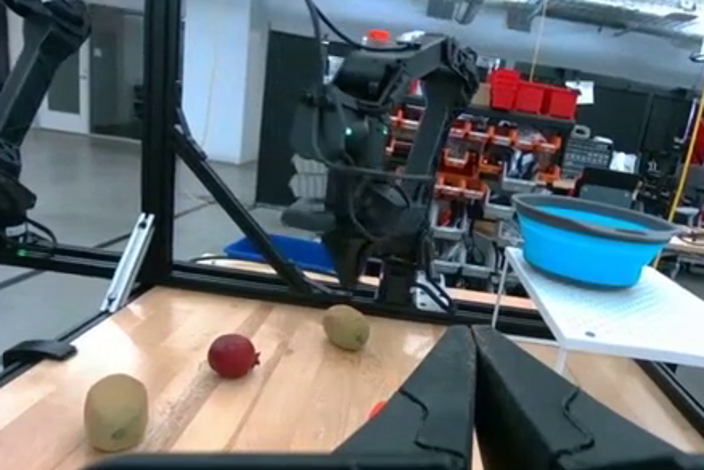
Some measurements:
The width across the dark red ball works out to 47 mm.
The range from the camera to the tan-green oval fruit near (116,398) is 422 mm.
